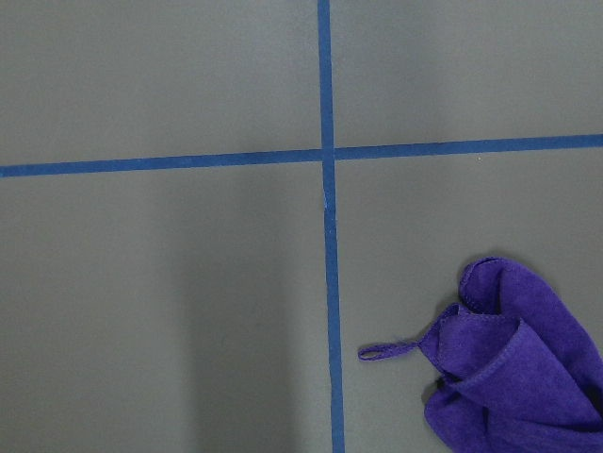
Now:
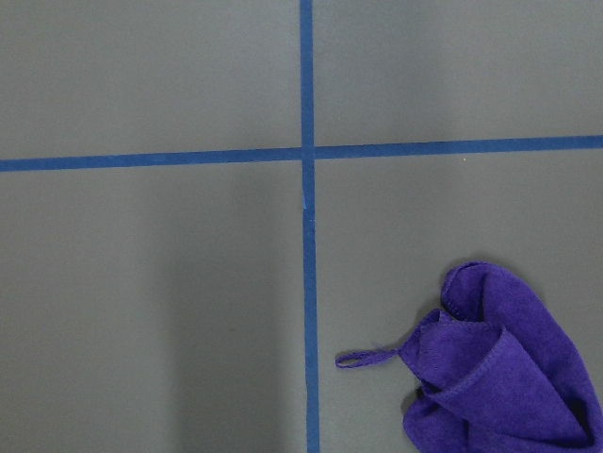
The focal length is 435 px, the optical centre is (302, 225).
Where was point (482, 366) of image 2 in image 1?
[502, 356]
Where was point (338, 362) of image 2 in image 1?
[361, 355]
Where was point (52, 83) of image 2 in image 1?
[80, 91]
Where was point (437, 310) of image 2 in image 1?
[456, 304]
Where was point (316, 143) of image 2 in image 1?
[335, 145]
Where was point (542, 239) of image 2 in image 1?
[556, 233]
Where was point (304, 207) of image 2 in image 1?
[325, 206]
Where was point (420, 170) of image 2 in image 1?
[437, 169]
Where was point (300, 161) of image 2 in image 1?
[320, 162]
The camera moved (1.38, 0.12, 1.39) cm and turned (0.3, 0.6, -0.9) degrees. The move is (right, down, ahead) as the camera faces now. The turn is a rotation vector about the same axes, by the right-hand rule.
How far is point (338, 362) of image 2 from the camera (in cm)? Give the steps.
Match in image 1: (361, 355)
Lens distortion: small
With the camera's turn undone = (361, 355) rotated by (-0.3, -0.6, 0.9) degrees = (354, 358)
Shift in x = 354 − 338 = 16 px
Pixels from centre = 354 − 302 = 52 px
Depth = (focal length × move right − pixels from centre × move ahead) / shift = (435 × 1.38 − 52 × 1.39) / 16 = (600.3 − 72.28) / 16 = 528.02 / 16 = 33.0 cm
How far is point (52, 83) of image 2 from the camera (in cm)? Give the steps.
Match in image 1: (80, 91)
Lens distortion: small
With the camera's turn undone = (80, 91) rotated by (-0.3, -0.6, 0.9) degrees = (77, 89)
Shift in x = 77 − 52 = 25 px
Pixels from centre = 77 − 302 = -225 px
Depth = (focal length × move right − pixels from centre × move ahead) / shift = (435 × 1.38 − (-225) × 1.39) / 25 = (600.3 − (-312.75)) / 25 = 913.05 / 25 = 36.5 cm
